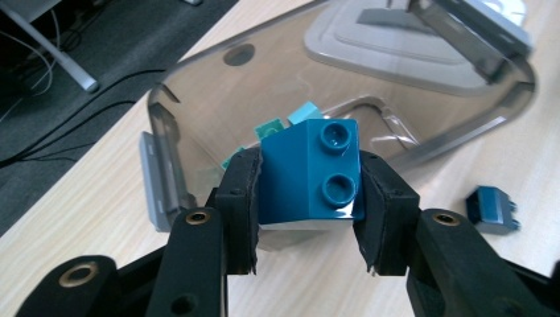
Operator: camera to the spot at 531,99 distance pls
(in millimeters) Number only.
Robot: 164
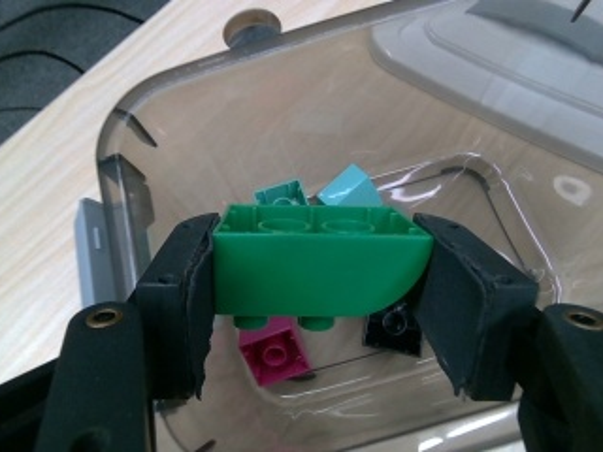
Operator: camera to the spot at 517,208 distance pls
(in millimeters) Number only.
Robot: 278
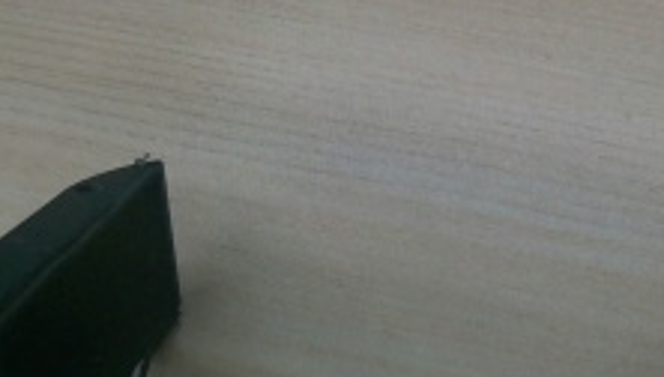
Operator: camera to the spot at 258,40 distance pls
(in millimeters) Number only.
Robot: 121
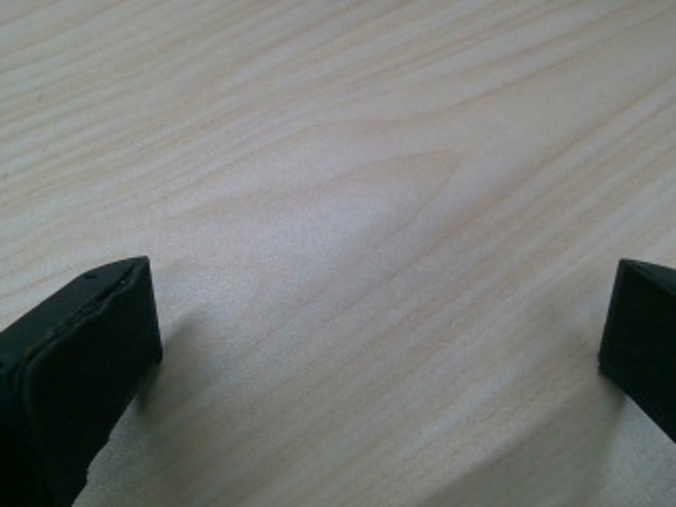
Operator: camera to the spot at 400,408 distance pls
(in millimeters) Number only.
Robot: 93
